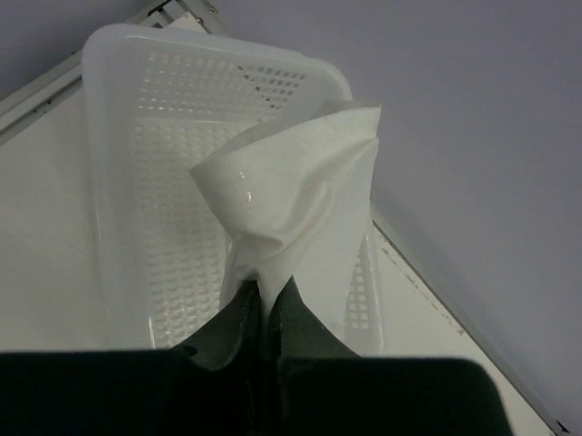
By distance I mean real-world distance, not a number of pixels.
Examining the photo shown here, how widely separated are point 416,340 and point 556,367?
0.294 meters

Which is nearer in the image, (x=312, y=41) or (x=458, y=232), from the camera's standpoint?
(x=312, y=41)

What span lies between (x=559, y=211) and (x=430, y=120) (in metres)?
0.175

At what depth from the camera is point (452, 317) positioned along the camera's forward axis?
0.617 meters

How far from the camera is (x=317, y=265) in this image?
15.2cm

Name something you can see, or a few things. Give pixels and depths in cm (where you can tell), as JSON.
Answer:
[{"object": "clear plastic tub", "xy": [165, 109]}, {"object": "white bra", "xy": [291, 201], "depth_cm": 13.2}]

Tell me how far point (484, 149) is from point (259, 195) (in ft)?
1.129

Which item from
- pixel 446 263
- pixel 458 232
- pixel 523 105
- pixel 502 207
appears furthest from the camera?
pixel 446 263

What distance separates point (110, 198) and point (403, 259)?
44.1 centimetres

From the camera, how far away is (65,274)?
320 mm

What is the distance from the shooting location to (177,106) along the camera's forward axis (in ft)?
1.224

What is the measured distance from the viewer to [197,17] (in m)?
0.421

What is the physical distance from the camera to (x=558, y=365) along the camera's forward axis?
62.0 cm

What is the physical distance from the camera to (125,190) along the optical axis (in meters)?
0.353

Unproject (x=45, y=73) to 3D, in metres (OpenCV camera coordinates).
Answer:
(-0.235, -0.139, 0.329)

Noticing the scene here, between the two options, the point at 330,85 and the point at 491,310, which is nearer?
the point at 330,85

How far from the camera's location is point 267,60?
0.353m

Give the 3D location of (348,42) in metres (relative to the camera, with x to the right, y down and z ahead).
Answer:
(0.055, -0.191, 0.375)
